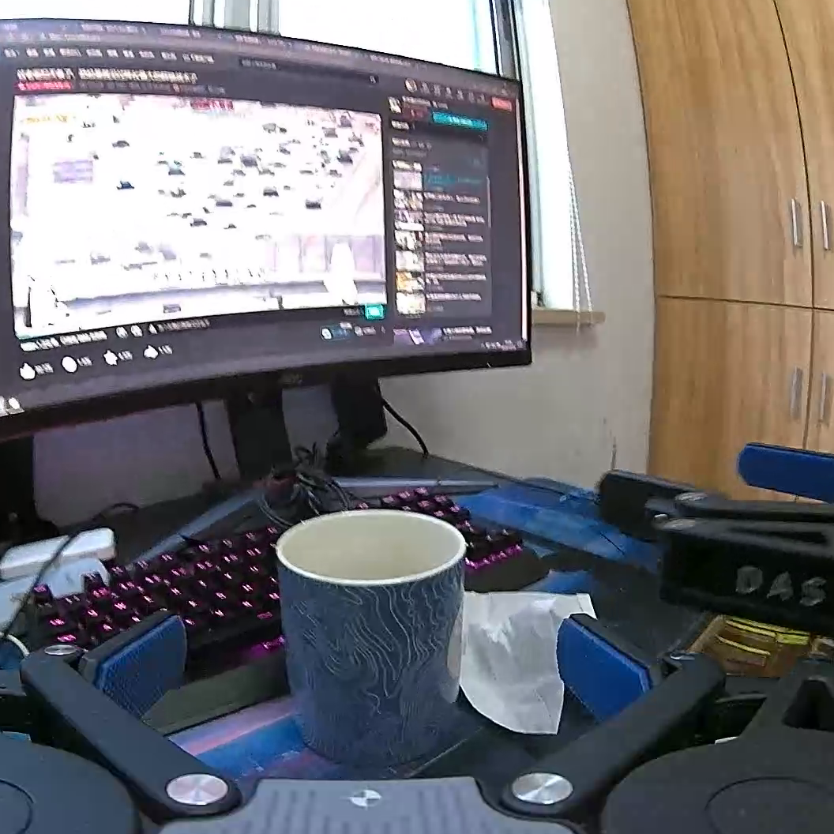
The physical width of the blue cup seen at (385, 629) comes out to seventy-five millimetres.
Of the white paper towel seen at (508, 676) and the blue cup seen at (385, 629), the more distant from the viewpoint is the white paper towel.
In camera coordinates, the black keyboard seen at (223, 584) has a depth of three hundred fifty-nine millimetres.
